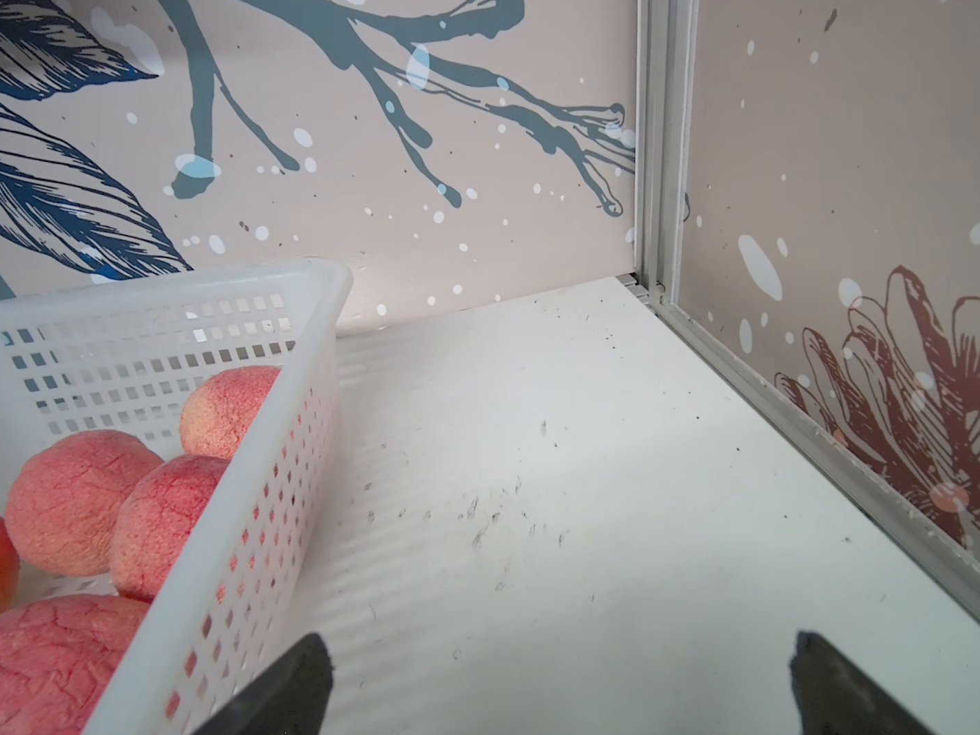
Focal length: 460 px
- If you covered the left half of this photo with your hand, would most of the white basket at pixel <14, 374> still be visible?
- No
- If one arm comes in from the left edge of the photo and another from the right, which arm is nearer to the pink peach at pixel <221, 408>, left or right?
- Left
